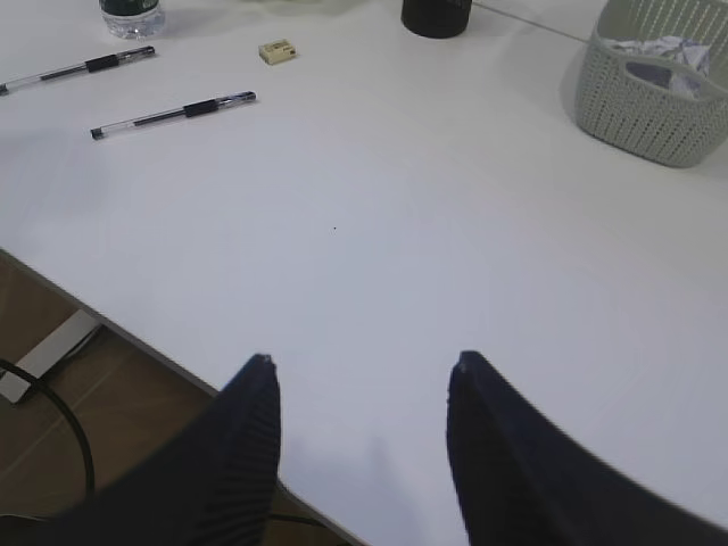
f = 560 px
Compare pixel (x=560, y=19) with pixel (x=132, y=237): which one is closer to the camera?
pixel (x=132, y=237)
What's the depth of pixel (x=166, y=231) in this frame?
approx. 43.6 cm
need distance pixel (x=502, y=255) to pixel (x=132, y=237)
approx. 28.7 cm
Which of the two, pixel (x=74, y=352) or pixel (x=216, y=289), is further from the camera?
pixel (x=74, y=352)
What's the distance from my viewpoint to pixel (x=502, y=255)?
approx. 44.0 cm
Report the point-to-point distance between pixel (x=74, y=352) and pixel (x=166, y=231).
approx. 95.9 cm
Quick one: depth of pixel (x=248, y=213)?
approx. 45.3 cm
How far is it from pixel (x=216, y=289) over to pixel (x=248, y=213)?
approx. 7.8 cm
